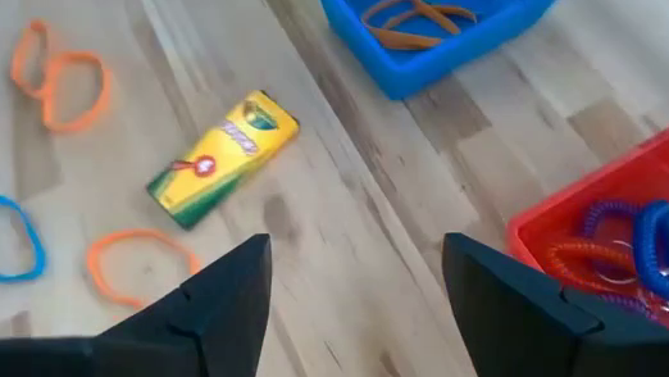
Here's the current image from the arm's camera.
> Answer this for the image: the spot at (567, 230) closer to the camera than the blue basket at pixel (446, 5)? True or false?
true
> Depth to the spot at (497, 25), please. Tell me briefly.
Depth: 0.246 m.
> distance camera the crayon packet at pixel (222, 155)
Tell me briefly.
Somewhere near 0.259 m.
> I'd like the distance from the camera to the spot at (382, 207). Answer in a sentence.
I'd estimate 0.258 m.
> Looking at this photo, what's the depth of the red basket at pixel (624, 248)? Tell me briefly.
Roughly 0.239 m.
